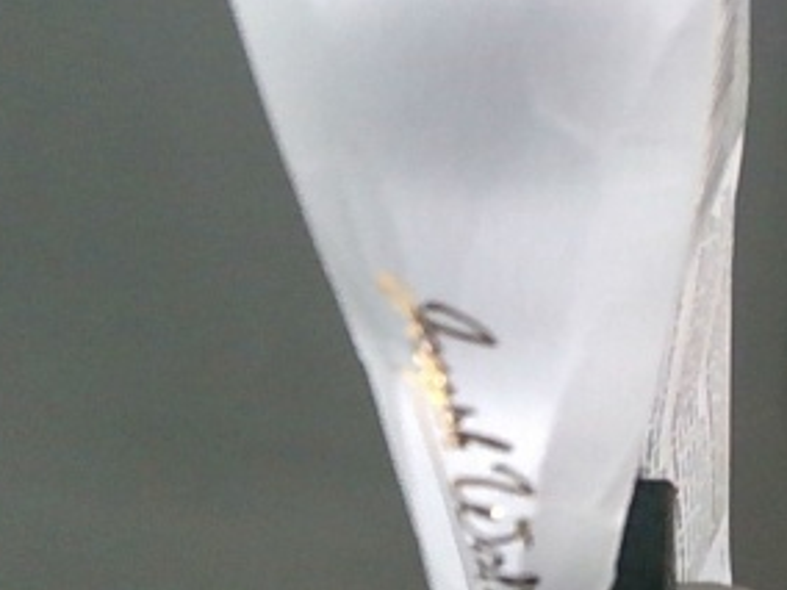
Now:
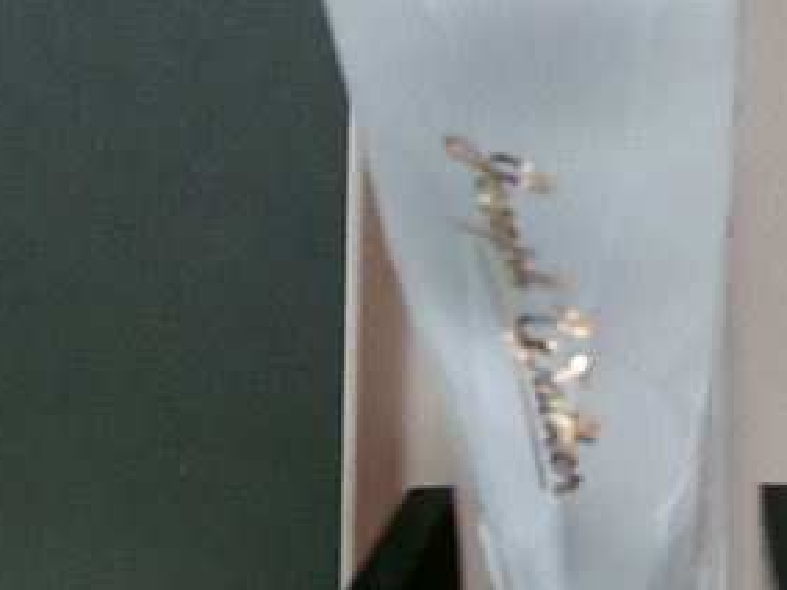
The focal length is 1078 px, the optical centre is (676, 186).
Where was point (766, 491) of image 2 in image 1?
on the gripper
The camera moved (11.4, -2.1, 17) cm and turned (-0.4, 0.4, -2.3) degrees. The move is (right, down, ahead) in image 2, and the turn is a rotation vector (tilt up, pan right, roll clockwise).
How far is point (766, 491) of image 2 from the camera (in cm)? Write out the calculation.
Match in image 1: it moves with the camera, so can't triangulate
Depth ≈ 15.2 cm
